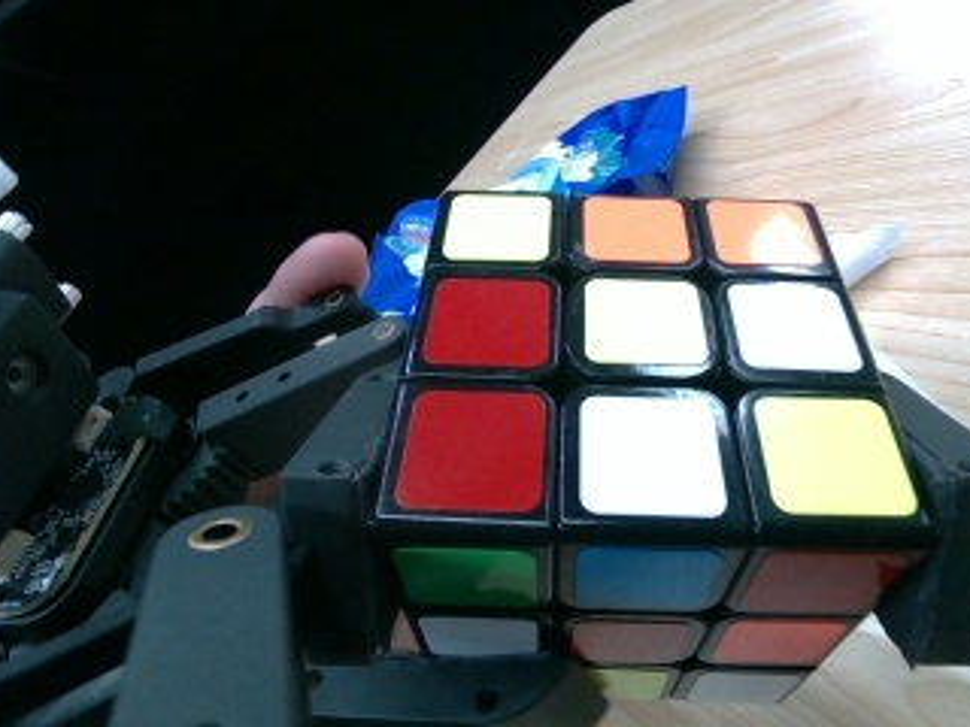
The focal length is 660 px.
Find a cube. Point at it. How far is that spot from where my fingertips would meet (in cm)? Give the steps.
Where the fingertips would meet: pixel (616, 401), depth ≈ 11.2 cm
Cube: pixel (644, 322), depth ≈ 8.3 cm
Forward = object depth - fingertip depth = 8.3 - 11.2 = -2.9 cm
Right of the fingertips ≈ 0.1 cm
Down from the fingertips ≈ -1.2 cm
Distance = √(forward² + right² + down²) = √((-2.9)² + 0.1² + (-1.2)²) = 3.1 cm
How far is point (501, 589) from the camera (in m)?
0.07
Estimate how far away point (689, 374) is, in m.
0.08
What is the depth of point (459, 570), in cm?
7.1
